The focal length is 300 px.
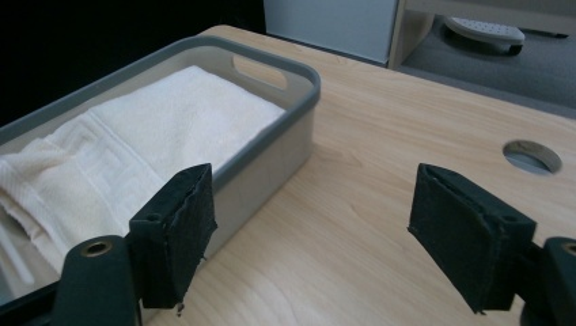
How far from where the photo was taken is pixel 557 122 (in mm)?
323

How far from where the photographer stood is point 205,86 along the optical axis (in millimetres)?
304

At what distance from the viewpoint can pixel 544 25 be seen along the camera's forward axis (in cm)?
100.6

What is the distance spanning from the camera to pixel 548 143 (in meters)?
0.304

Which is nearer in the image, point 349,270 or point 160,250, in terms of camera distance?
point 160,250

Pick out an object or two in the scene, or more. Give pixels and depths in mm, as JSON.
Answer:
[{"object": "bin wall", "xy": [271, 159], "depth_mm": 242}, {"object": "towel", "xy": [136, 135], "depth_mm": 261}]

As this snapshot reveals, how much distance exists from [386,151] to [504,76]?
142.5 centimetres

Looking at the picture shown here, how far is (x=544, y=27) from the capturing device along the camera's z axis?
1.010 meters

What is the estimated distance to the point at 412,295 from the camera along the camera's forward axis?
0.702 ft

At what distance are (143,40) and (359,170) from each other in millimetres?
966

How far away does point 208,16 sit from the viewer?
1151mm

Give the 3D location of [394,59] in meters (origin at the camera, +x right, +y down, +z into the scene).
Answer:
(0.509, -0.493, 1.399)

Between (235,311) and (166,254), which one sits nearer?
(166,254)

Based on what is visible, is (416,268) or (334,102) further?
(334,102)

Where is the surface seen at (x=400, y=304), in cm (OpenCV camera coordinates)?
(8.1, 10.2, 21.0)

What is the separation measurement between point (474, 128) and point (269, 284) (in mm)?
278

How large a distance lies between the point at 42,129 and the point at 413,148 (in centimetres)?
35.9

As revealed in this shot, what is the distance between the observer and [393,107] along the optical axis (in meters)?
0.365
